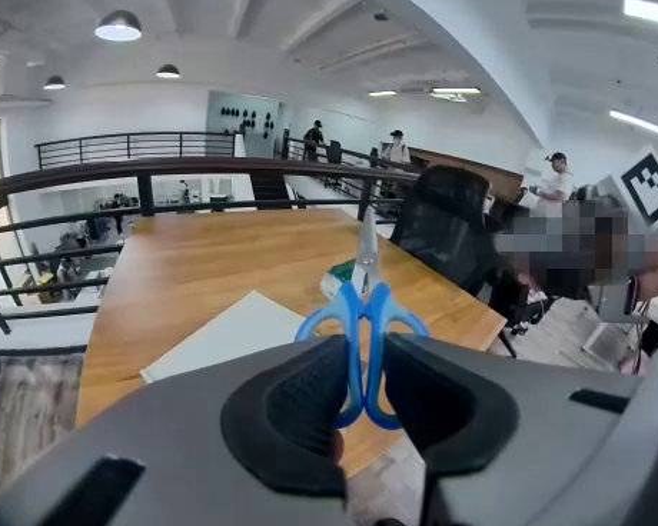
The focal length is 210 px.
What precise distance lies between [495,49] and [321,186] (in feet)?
12.077

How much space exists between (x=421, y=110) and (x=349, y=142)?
231.5cm

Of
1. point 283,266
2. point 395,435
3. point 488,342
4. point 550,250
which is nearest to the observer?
point 550,250

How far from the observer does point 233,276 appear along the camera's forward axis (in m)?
0.589

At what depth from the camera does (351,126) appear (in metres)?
5.695

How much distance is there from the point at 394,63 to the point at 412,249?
217.08 inches

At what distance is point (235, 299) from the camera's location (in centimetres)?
51.8

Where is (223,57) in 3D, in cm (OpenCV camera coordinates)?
(-266.1, -456.0, 353.1)

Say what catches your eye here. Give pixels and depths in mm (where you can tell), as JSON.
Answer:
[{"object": "lid", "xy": [235, 329], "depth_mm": 361}, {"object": "scissors", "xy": [362, 320]}]

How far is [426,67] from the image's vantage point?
11.303 ft

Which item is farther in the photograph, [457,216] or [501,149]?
[501,149]

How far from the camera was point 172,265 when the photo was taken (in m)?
0.579

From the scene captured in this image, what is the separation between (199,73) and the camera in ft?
11.559

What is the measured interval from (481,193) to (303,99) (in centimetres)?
624.6

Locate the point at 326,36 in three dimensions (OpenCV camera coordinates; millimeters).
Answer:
(-253, -4668, 3104)

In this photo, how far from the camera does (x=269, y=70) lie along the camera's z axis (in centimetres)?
418.1

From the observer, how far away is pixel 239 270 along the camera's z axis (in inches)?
24.11

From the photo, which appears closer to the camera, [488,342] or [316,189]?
[488,342]
